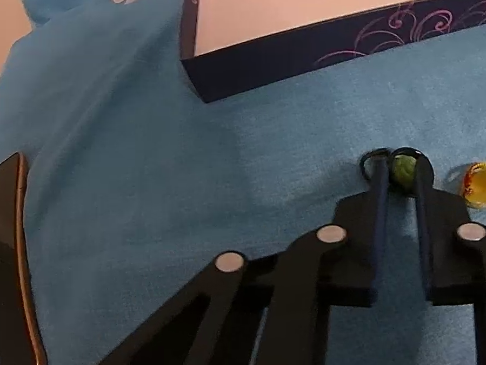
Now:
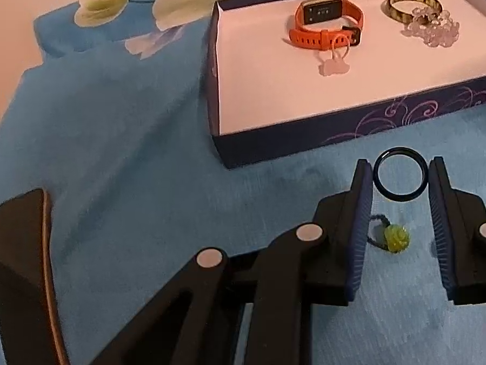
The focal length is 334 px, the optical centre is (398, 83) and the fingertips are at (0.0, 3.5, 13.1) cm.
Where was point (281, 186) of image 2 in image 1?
[267, 118]
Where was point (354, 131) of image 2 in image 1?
[353, 48]
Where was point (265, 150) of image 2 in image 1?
[248, 76]
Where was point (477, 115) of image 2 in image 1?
out of view
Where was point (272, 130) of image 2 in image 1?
[252, 46]
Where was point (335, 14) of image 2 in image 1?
out of view
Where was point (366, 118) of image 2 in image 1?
[367, 30]
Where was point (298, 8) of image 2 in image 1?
out of view
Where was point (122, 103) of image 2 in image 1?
[102, 50]
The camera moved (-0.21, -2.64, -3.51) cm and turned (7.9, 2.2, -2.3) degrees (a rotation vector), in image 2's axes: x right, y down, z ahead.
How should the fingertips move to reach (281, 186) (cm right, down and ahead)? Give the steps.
In image 1: (267, 118)
Lens distortion: too large to triangulate
Estimated depth: about 18.5 cm
Right of the camera: about -7.0 cm
Down from the camera: about 6.1 cm
Offset = (right, down, depth) - fingertips = (-7.0, 6.1, 18.5) - (0.0, 3.5, 13.1) = (-7.0, 2.6, 5.4) cm
Is that point where the fingertips would close? no
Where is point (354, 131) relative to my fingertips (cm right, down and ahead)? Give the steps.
In image 1: (353, 48)
Lens distortion: small
Without the rotation = (353, 48) rotated by (-7.9, -2.2, 2.3) degrees = (341, 92)
Parallax in y = 92 - 131 = -39 px
Pixels from centre = 92 - 83 = 9 px
Depth = (focal length * move down - pixels from centre * move ahead) / parallax = (334 * (-2.64) - 9 * (-3.51)) / (-39) = (-881.76 - (-31.59)) / (-39) = -850.17 / (-39) = 21.8 cm
Right of the camera = (x - centre x) * depth / focal length = (354 - 398) * 21.8 / 334 = -2.9 cm
Down from the camera = (y - centre y) * depth / focal length = (131 - 83) * 21.8 / 334 = 3.1 cm
Offset = (right, down, depth) - fingertips = (-2.9, 3.1, 21.8) - (0.0, 3.5, 13.1) = (-2.9, -0.4, 8.7) cm
Is that point where the fingertips would close? no
